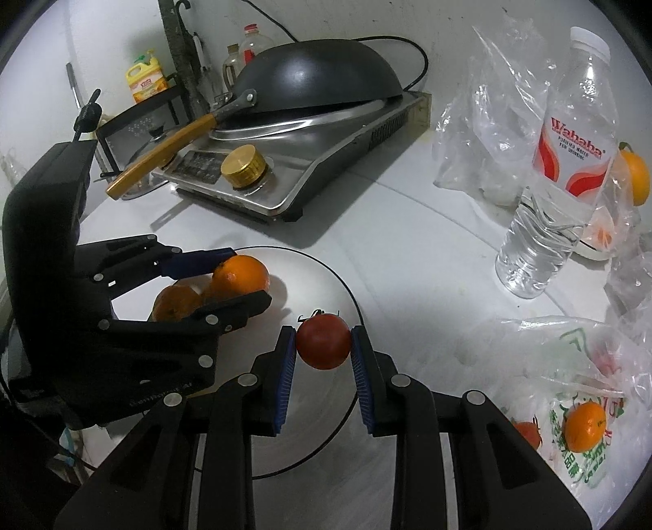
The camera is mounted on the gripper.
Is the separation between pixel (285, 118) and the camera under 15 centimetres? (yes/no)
no
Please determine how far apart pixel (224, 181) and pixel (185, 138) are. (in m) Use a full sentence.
Going straight from pixel (224, 181) to pixel (185, 138) covers 0.127 metres.
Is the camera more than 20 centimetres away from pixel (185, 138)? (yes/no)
yes
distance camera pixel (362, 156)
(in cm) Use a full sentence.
Pixel (362, 156) appears at a camera distance of 34.3 centimetres.
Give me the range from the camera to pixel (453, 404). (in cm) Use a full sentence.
Pixel (453, 404) is at a depth of 6.6 centimetres.
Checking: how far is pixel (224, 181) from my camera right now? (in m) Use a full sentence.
The depth of pixel (224, 181) is 0.230 metres.
